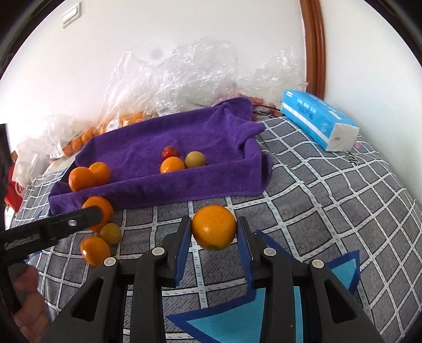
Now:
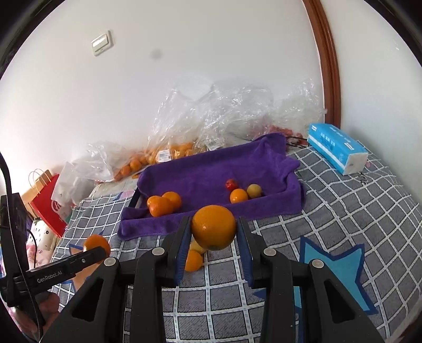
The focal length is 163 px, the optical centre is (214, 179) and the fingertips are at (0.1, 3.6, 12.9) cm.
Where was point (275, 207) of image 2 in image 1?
[220, 183]
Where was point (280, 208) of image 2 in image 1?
[228, 185]
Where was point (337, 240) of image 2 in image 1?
[317, 243]
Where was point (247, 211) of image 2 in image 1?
[179, 187]
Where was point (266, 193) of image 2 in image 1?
[211, 163]
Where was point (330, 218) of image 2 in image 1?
[307, 206]
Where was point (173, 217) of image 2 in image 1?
[88, 191]
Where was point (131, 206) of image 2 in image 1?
[63, 181]
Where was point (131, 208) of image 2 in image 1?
[62, 182]
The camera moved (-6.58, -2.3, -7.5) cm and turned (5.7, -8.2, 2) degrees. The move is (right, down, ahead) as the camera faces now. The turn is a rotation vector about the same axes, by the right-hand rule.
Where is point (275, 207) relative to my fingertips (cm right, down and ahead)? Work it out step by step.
In image 1: (220, 183)
Lens distortion: too large to triangulate
Depth by eye: about 24.3 cm
Right of the camera: about 9.7 cm
Down from the camera: about 4.3 cm
From the fingertips = (right, down, depth) - fingertips = (9.7, 4.3, 24.3) - (0.1, 3.6, 12.9) = (9.6, 0.7, 11.4) cm
Between the fingers? no
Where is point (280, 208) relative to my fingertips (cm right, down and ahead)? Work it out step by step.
In image 1: (228, 185)
Lens distortion: too large to triangulate
Depth by eye: about 24.2 cm
Right of the camera: about 10.5 cm
Down from the camera: about 4.6 cm
From the fingertips = (right, down, depth) - fingertips = (10.5, 4.6, 24.2) - (0.1, 3.6, 12.9) = (10.4, 1.0, 11.3) cm
Between the fingers? no
